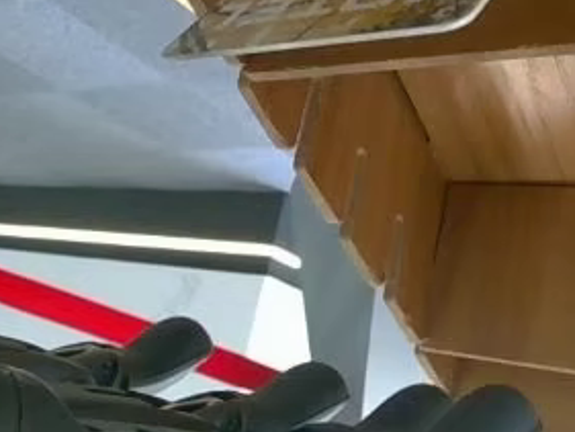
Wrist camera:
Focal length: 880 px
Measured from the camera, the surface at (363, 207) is 23.7 cm away.
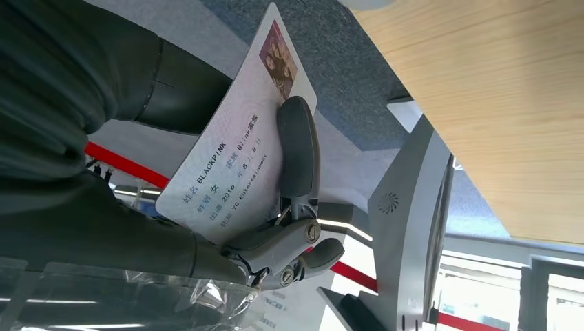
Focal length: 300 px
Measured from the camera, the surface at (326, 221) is 341.2 cm away.
